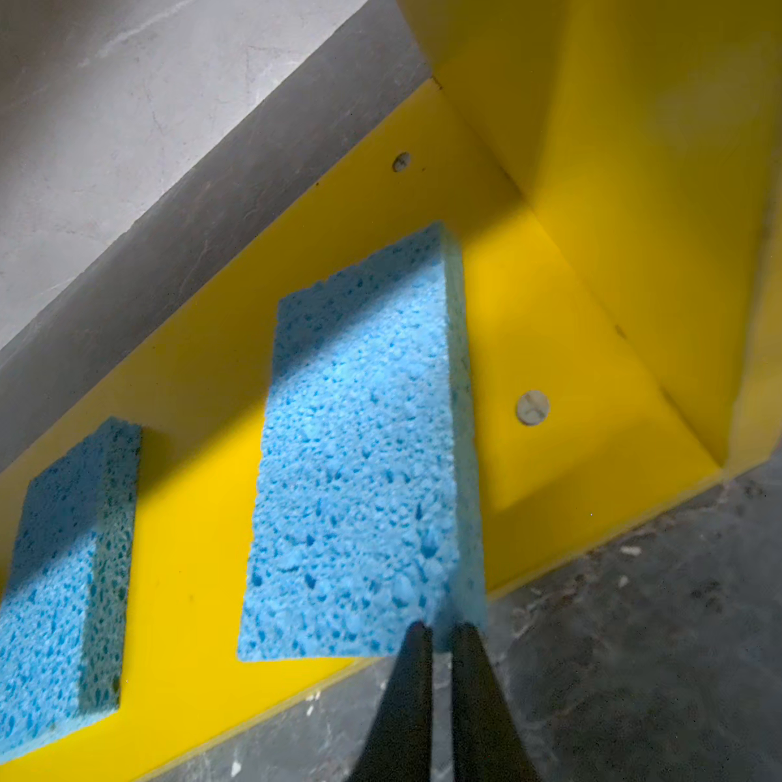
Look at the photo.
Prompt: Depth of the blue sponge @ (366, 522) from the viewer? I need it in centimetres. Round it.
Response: In camera coordinates, the blue sponge @ (366, 522) has a depth of 12cm.

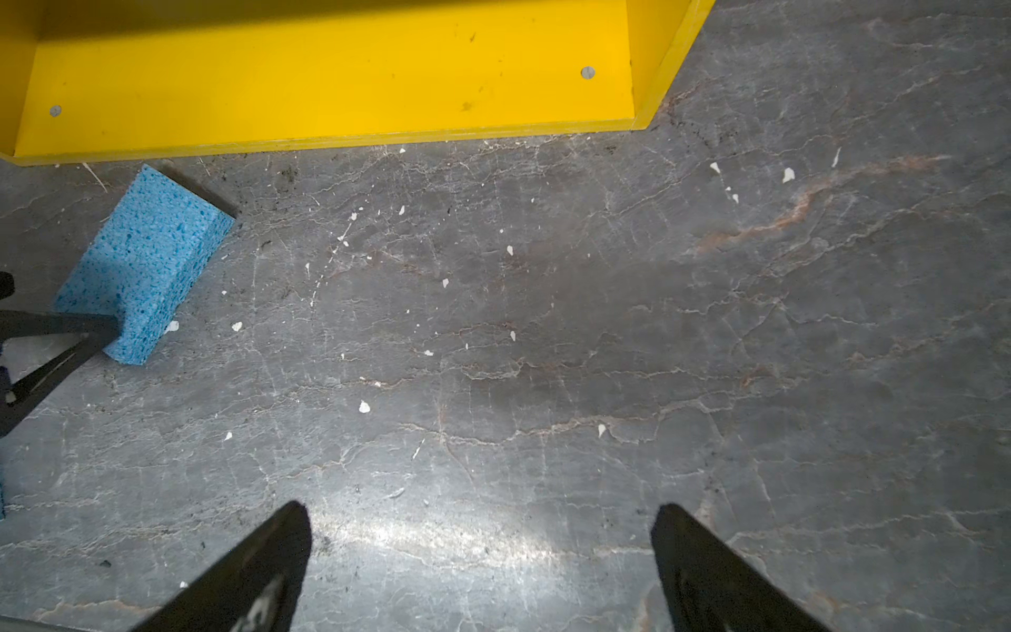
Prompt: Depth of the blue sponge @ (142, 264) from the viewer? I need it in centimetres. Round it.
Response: In camera coordinates, the blue sponge @ (142, 264) has a depth of 25cm.

